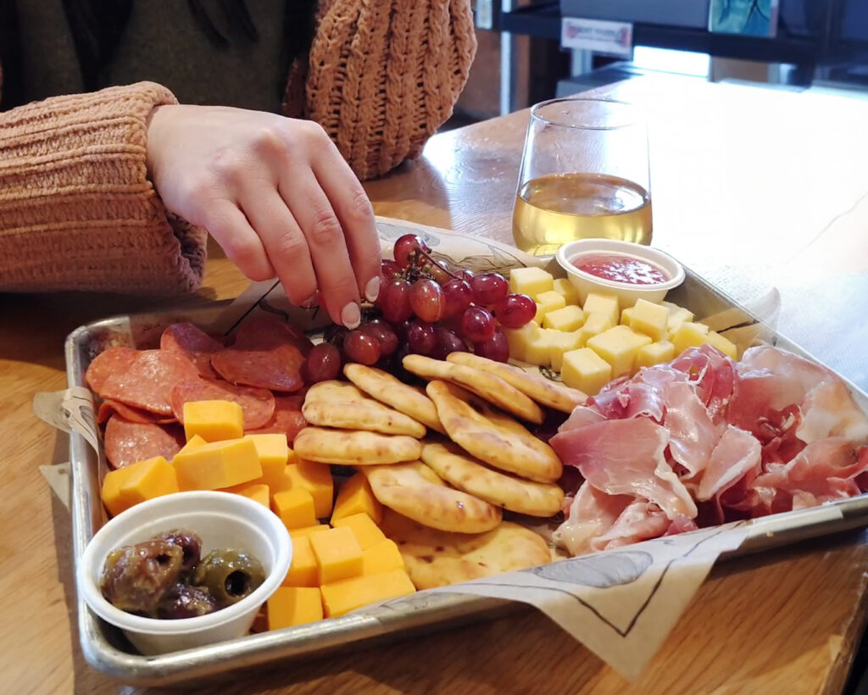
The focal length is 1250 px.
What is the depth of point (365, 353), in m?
0.57
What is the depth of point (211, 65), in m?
0.79
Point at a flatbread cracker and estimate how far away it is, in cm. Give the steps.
Position in the image: (462, 551)
Opposite edges: (384, 532), (550, 554)
Size in pixels = sqrt((550 - 384)**2 + (554 - 532)**2) = 167 px
Actual size ~ 6.8 cm
Depth = focal length * actual size / size in pixels = 1250 * 6.8 / 167 = 50.9 cm
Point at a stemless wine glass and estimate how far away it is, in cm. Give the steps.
Position in the image: (583, 175)
Opposite edges: (548, 253), (613, 101)
Size in pixels = sqrt((613 - 548)**2 + (253 - 101)**2) = 165 px
Actual size ~ 9.4 cm
Depth = focal length * actual size / size in pixels = 1250 * 9.4 / 165 = 71.2 cm
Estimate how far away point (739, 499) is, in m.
0.51
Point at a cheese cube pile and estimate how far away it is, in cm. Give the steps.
Position in the image: (601, 331)
Opposite edges: (505, 330), (736, 349)
Size in pixels = sqrt((736 - 505)**2 + (349 - 330)**2) = 232 px
Actual size ~ 11.4 cm
Depth = focal length * actual size / size in pixels = 1250 * 11.4 / 232 = 61.4 cm
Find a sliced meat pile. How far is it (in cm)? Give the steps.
Position in the image: (197, 377)
Opposite edges: (99, 408), (303, 360)
Size in pixels = sqrt((303 - 99)**2 + (408 - 360)**2) = 210 px
Actual size ~ 9.6 cm
Depth = focal length * actual size / size in pixels = 1250 * 9.6 / 210 = 57.1 cm
